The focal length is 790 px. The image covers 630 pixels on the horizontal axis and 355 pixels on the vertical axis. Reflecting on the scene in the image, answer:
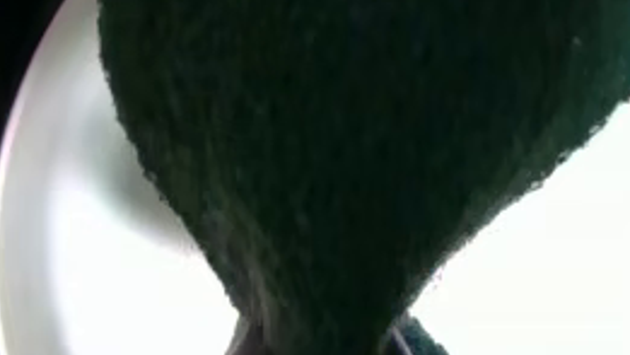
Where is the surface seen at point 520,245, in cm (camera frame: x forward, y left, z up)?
(17.5, -4.5, -1.4)

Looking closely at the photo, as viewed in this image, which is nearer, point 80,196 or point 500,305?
point 80,196

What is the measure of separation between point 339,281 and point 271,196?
0.035ft

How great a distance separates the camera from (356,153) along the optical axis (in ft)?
0.254

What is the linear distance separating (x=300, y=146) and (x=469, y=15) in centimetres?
2.1

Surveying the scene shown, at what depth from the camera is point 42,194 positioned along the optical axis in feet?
0.484

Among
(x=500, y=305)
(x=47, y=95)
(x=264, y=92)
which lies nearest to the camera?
(x=264, y=92)

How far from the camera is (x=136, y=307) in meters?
0.160

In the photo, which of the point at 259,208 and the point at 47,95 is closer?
the point at 259,208

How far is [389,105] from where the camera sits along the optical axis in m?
0.076

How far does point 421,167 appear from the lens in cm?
7.8

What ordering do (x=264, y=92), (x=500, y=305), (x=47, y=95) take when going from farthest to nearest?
1. (x=500, y=305)
2. (x=47, y=95)
3. (x=264, y=92)

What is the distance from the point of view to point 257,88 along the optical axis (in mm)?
77

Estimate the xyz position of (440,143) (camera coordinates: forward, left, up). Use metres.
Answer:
(0.077, -0.012, 0.003)

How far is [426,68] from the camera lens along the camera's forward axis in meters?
0.076

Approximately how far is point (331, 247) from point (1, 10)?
0.092 metres

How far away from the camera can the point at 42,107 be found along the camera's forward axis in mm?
143

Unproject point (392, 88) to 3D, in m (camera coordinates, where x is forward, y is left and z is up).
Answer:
(0.076, -0.008, 0.009)

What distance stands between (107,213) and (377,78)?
0.297 feet

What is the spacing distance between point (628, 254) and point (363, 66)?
126mm

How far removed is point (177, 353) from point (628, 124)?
0.353 feet

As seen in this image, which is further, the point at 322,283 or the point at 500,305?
the point at 500,305

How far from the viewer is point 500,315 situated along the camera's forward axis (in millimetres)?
179
